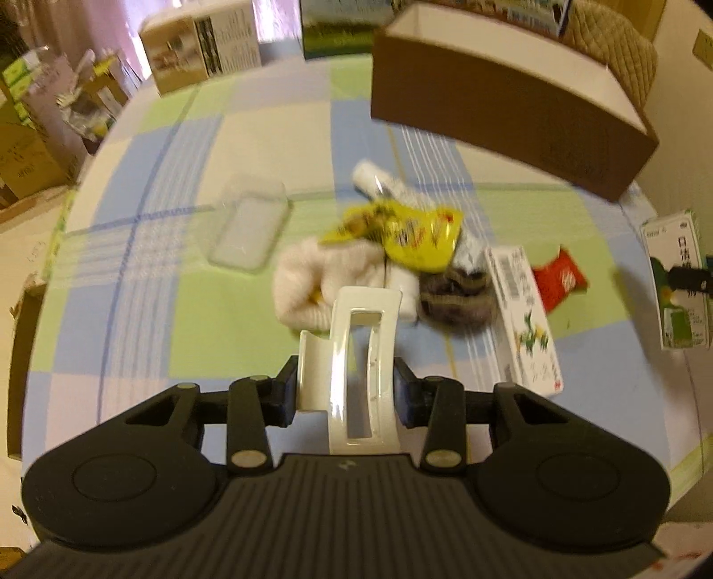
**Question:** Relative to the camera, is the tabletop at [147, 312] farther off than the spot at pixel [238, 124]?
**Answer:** No.

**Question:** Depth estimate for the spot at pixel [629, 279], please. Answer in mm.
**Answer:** Roughly 269 mm.

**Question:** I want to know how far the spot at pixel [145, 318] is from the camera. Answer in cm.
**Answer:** Roughly 25.3 cm.

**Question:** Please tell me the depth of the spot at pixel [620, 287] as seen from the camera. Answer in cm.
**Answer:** Roughly 26.5 cm.

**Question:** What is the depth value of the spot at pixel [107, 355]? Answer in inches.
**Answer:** Roughly 9.3 in.

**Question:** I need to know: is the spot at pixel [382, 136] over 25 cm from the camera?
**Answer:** Yes.

